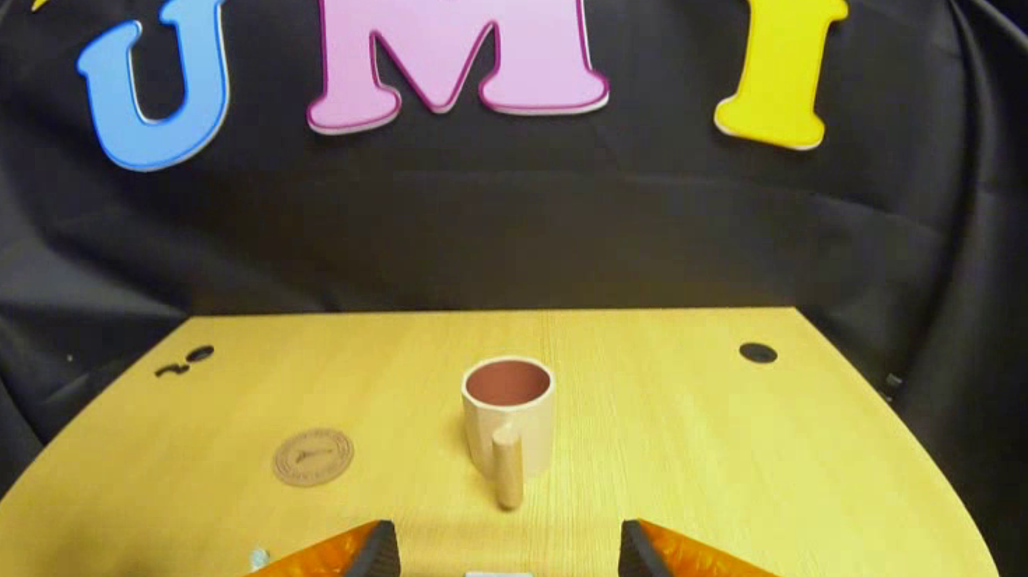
With respect to the round coaster near (315, 453), what is the relative position of the cup near (508, 383) along the camera's left/right, up/down and forward/back axes? Measure in mm. Positive means right and down and forward. Format: JSON -> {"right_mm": 203, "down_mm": -92, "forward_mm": -17}
The gripper's maximum opening is 200 mm. Is the cup too wide to go between the fingers? Format: JSON -> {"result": false}
